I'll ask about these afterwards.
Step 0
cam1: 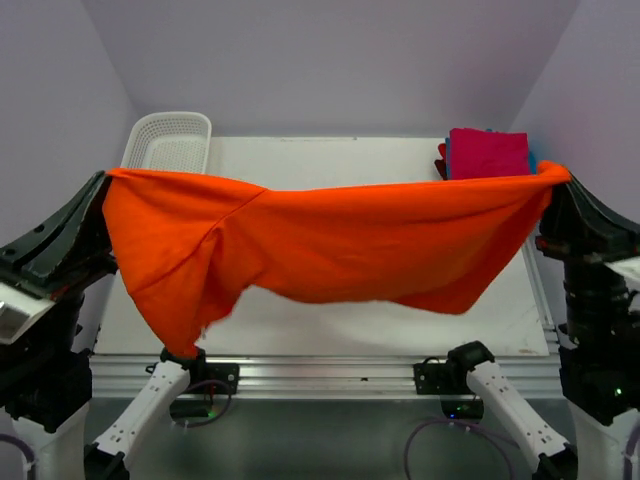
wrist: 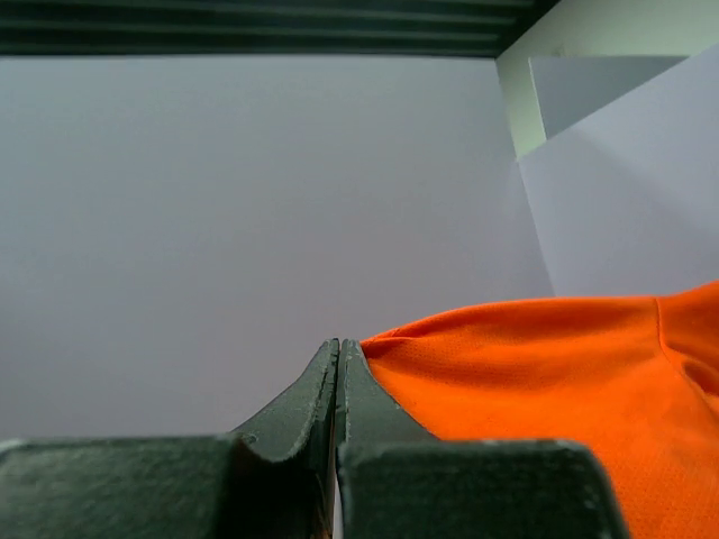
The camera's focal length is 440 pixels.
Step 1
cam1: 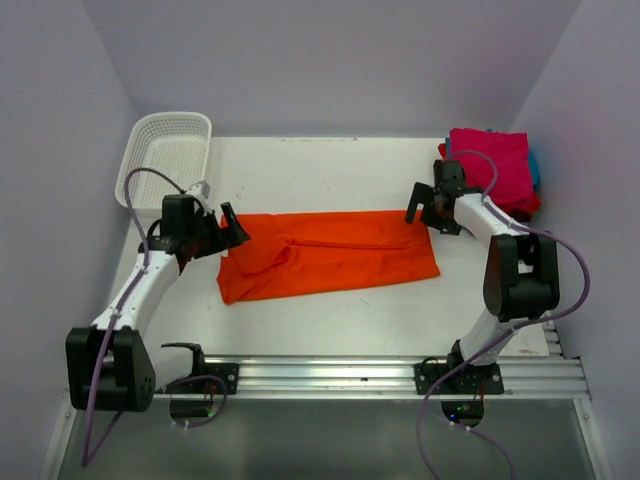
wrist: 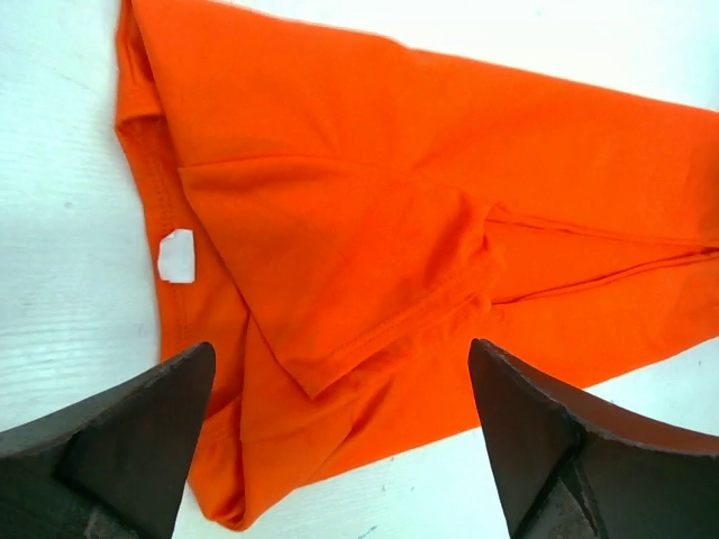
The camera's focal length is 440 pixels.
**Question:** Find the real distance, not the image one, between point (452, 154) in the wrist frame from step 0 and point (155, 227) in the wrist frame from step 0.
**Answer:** Approx. 56.4 cm

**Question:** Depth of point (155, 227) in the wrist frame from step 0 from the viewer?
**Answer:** Approx. 69.8 cm

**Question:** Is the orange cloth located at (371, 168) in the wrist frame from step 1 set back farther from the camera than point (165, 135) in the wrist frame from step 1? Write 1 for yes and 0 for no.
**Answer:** 1

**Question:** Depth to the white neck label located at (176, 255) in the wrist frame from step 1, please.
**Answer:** Approx. 21.7 cm

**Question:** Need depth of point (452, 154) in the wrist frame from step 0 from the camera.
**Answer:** Approx. 87.5 cm

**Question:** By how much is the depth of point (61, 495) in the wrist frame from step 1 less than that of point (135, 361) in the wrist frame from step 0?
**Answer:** 59.7 cm

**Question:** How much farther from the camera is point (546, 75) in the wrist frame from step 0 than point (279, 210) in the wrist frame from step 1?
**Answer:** 87.7 cm

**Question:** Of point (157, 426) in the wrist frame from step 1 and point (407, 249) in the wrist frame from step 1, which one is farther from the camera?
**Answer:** Point (407, 249) in the wrist frame from step 1

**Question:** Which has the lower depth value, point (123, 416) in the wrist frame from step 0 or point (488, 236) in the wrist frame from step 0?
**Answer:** Point (123, 416) in the wrist frame from step 0

